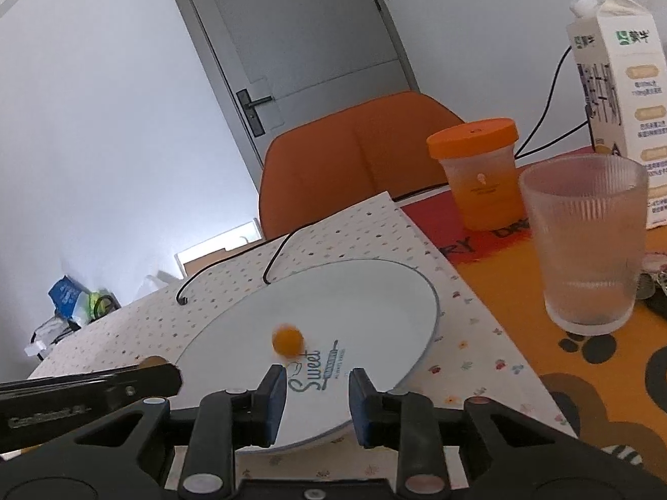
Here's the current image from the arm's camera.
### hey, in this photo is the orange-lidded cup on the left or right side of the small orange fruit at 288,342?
right

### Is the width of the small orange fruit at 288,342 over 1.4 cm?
Yes

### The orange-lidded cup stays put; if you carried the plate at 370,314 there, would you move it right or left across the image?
right

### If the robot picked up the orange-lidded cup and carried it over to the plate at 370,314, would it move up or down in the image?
down

